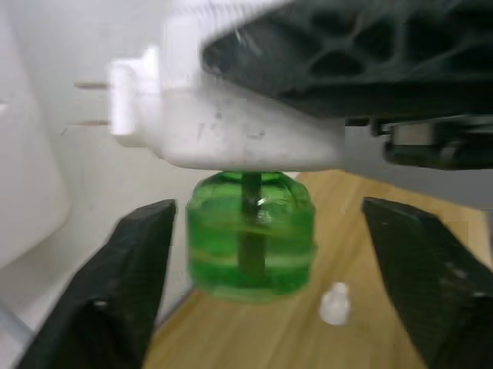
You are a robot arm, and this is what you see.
> To increase the gap between the small white cap at 334,302 and the green liquid bottle at 251,234 by moving only the small white cap at 334,302, do I sweep it right or left in the image?
Right.
> If the arm was aimed at the small white cap at 334,302 but stopped at the green liquid bottle at 251,234, on which side of its target did it miss, right or left?
Left.
> In the OpenGL convention, where the camera looks down the negative z axis, which object has the more negative z value, the green liquid bottle at 251,234 or the small white cap at 334,302?
The small white cap.
> Suppose the small white cap at 334,302 and the green liquid bottle at 251,234 were aligned directly in front of the lens, one behind the other. Which would be hidden, the green liquid bottle at 251,234 or the small white cap at 334,302?
The small white cap.
